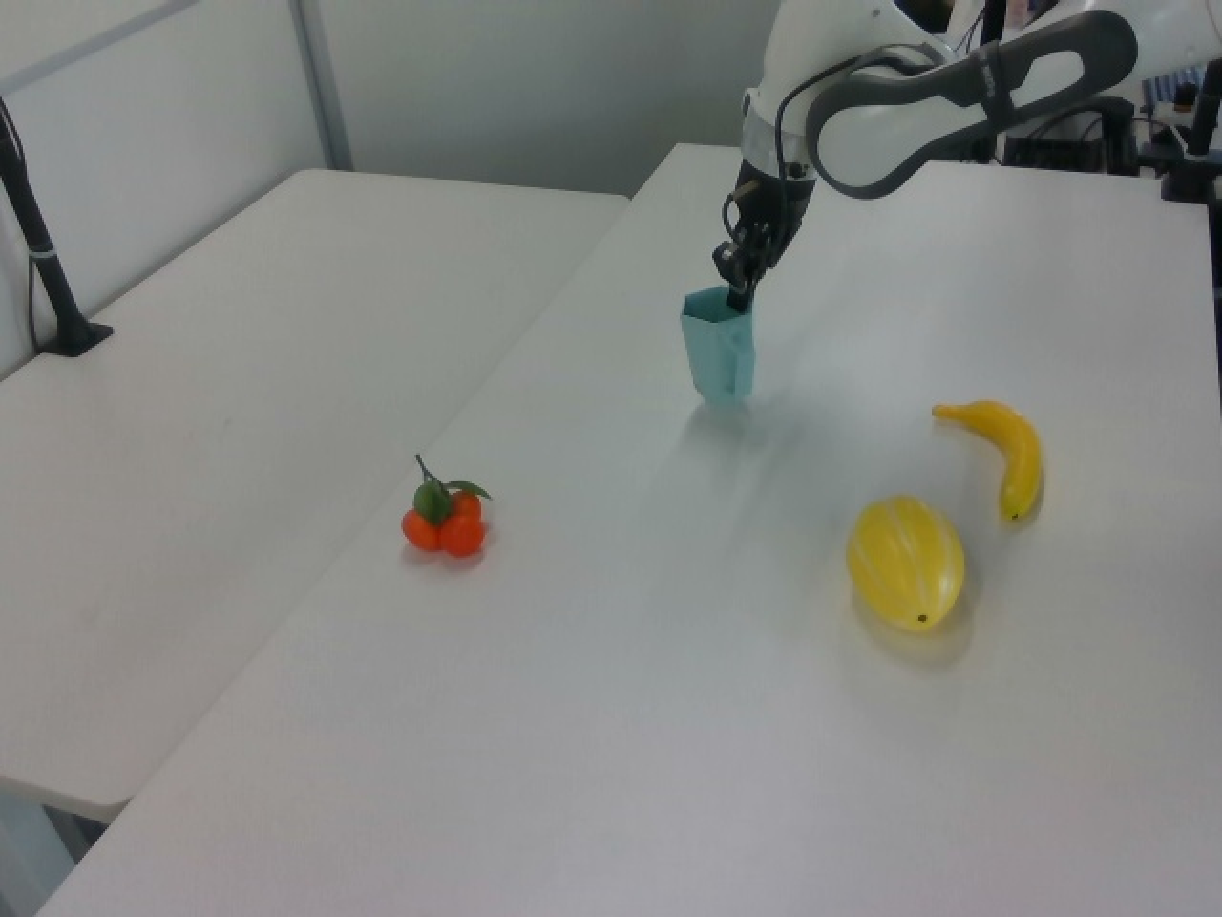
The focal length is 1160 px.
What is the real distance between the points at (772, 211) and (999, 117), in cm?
27.0
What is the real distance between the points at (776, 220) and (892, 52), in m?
0.200
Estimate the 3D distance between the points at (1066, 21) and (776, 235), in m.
0.381
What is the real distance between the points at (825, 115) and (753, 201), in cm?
18.3
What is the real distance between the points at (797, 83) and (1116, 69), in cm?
27.2
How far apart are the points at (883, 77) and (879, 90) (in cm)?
2.4
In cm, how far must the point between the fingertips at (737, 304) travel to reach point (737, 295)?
2.8
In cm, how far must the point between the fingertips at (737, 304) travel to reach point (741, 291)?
3.3
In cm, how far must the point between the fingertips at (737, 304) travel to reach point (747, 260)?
7.0
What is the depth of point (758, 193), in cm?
111.2
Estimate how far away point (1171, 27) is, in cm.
83.5
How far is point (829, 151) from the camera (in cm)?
94.9
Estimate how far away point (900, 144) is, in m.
0.924
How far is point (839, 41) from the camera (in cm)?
99.1
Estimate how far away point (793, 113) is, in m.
1.043
